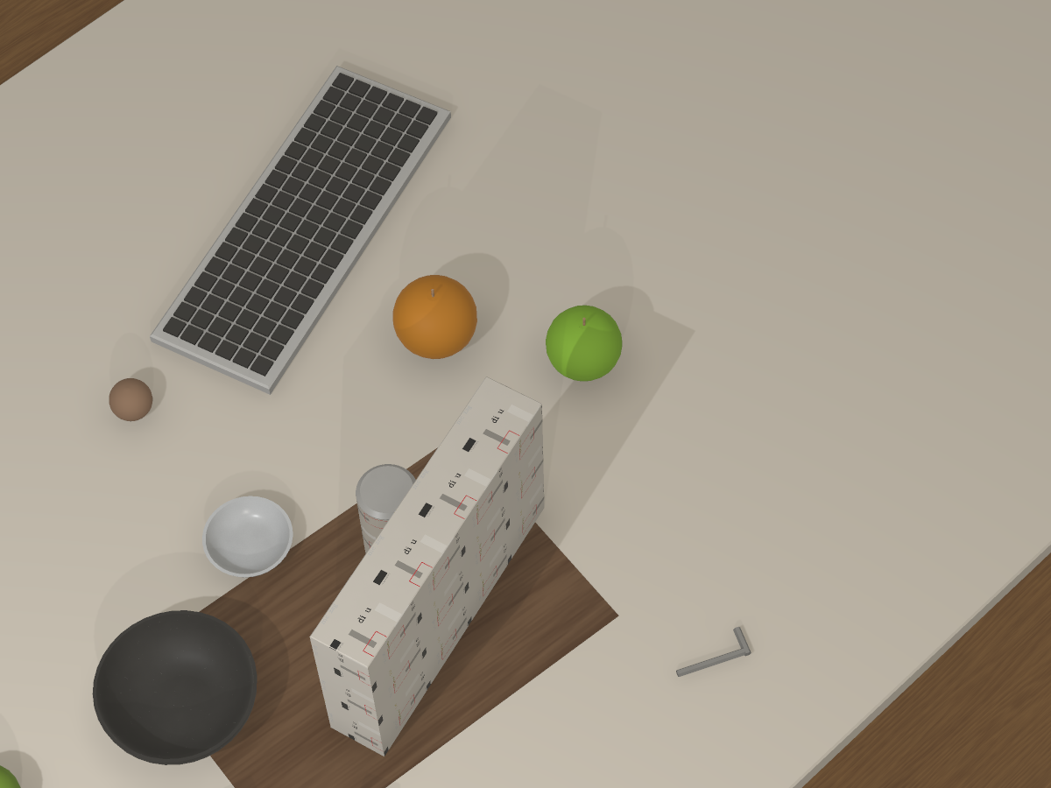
From where the picture was taken, the ball near (130,399) is about 213 centimeters away.
The box near (432,566) lies at roughly 187 centimeters from the camera.
The depth of the hex key near (719,658) is 202 centimeters.
The camera sees the bowl near (247,536) at a depth of 209 centimeters.
